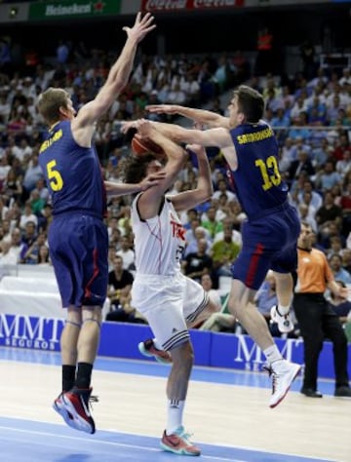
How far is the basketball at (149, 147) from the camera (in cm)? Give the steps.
Endpoints: (131, 143), (164, 156)
Actual size ~ 26.8 cm
Size in pixels = sqrt((164 - 131)**2 + (156 - 143)**2) = 35 px
Focal length ~ 1030 px
Distance from the camera = focal length * actual size / size in pixels = 1030 * 26.8 / 35 = 788.7 cm
